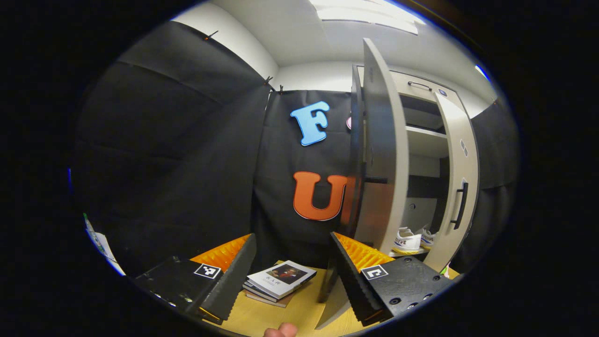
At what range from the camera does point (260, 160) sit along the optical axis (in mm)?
883

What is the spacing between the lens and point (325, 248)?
0.74 m

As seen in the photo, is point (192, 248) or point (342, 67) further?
point (342, 67)

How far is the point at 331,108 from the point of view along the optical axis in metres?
0.94

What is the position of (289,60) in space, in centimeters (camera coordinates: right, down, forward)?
(-11.8, -173.0, 153.4)

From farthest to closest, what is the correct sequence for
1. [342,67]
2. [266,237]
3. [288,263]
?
[342,67] > [266,237] > [288,263]

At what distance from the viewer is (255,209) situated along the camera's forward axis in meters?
0.86

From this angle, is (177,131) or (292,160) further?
(292,160)

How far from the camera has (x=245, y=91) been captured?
2.393 feet

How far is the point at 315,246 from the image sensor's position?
75.7 centimetres

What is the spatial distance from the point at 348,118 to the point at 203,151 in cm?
87.5

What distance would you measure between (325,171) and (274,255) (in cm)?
68.1

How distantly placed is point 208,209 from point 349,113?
105.1 cm

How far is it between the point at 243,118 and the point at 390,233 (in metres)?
0.85

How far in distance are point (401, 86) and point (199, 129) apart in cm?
82.5

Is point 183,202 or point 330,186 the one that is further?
point 330,186

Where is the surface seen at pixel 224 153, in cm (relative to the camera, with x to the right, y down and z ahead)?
(-35.2, -9.2, 65.2)

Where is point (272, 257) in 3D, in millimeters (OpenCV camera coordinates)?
(-162, 624, 797)

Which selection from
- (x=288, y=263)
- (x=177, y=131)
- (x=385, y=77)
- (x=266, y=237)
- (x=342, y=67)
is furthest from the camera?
(x=342, y=67)

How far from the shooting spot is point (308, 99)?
38.64 inches

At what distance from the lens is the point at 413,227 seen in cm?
50.1

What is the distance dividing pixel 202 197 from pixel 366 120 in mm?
696

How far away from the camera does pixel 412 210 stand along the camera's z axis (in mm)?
518
